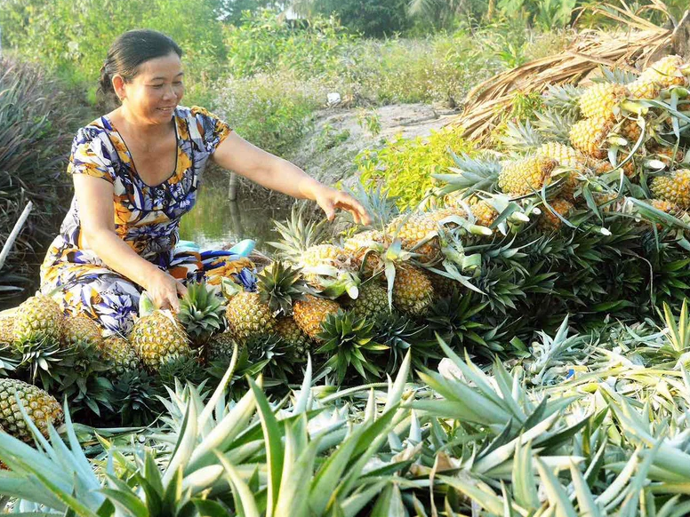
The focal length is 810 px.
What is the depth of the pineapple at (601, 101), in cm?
337.7
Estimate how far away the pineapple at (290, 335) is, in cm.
259.8
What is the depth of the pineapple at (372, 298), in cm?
266.6
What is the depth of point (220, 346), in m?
2.521
